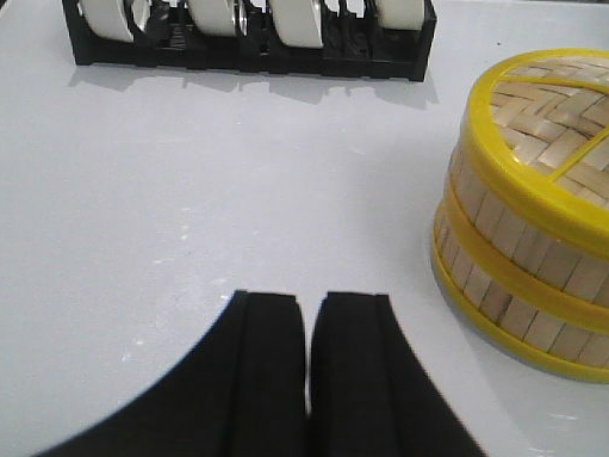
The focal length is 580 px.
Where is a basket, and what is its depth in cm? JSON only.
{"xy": [561, 226], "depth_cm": 34.1}
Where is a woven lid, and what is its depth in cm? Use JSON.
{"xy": [590, 172], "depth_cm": 35.0}
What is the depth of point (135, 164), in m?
0.56
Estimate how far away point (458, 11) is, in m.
0.82
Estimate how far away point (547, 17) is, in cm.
82.6
